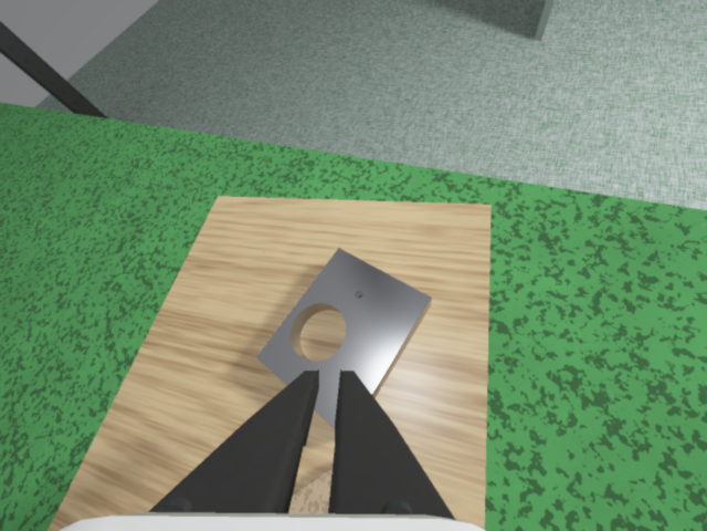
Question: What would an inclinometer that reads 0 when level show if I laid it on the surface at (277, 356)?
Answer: approx. 0 deg

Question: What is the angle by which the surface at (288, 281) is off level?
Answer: approx. 0 deg

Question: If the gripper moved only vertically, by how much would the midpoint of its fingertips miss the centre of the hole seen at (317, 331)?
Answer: approx. 0.043 metres

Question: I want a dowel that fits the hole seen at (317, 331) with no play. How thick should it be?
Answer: approx. 0.039 metres

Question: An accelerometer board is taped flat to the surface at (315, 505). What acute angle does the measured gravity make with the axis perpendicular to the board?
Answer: approx. 0 deg

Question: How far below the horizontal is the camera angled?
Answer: approx. 61 deg

